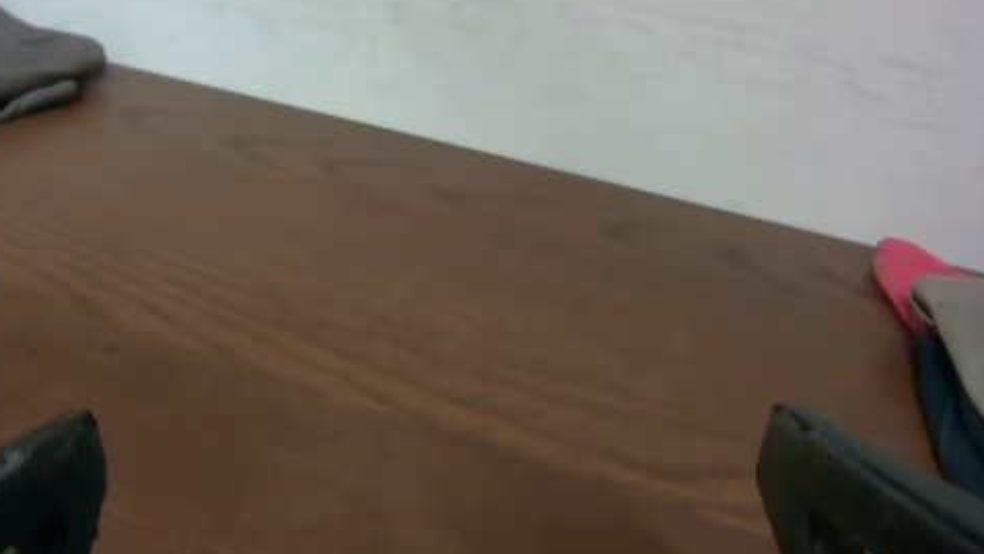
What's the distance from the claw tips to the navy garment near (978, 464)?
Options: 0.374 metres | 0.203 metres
0.374 metres
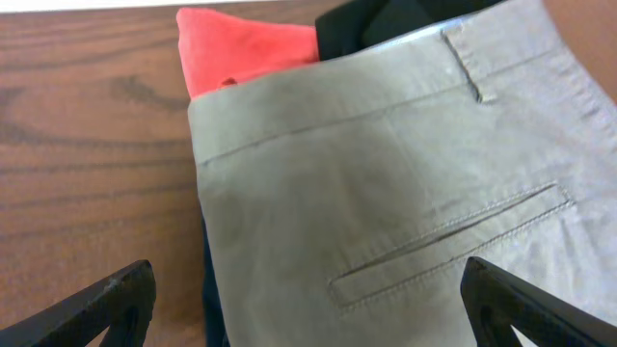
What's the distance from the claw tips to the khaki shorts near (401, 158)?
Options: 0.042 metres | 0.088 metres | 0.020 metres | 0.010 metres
0.088 metres
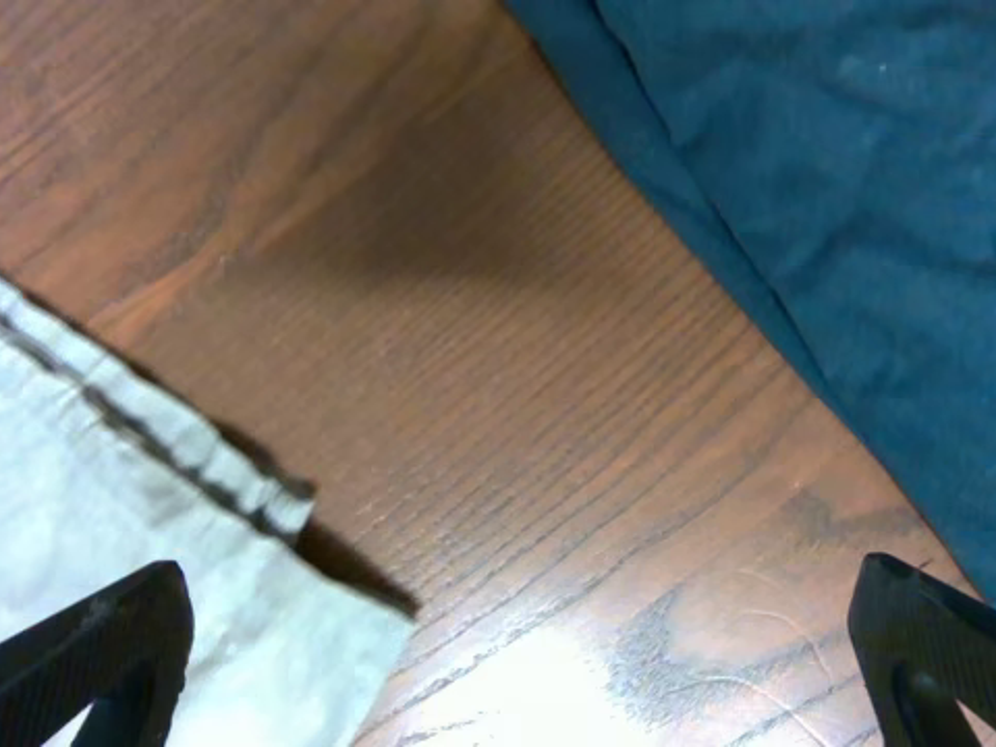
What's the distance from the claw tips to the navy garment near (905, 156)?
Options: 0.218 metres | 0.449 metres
0.218 metres
